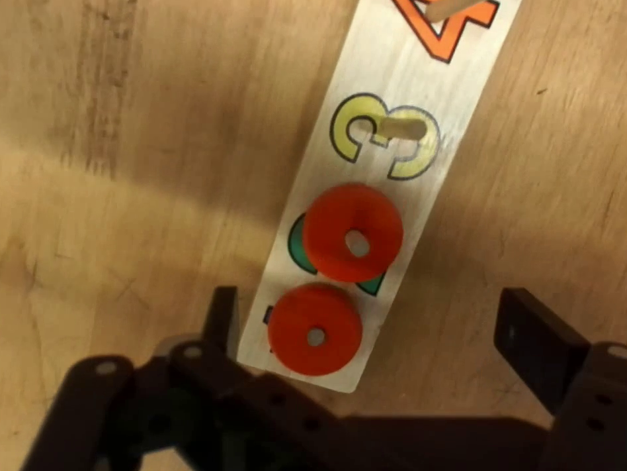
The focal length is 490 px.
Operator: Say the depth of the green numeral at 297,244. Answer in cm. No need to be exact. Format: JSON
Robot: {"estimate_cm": 19}
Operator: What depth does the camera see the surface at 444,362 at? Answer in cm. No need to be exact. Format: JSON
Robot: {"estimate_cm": 22}
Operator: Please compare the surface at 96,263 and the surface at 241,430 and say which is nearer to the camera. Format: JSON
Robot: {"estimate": "surface at 241,430"}
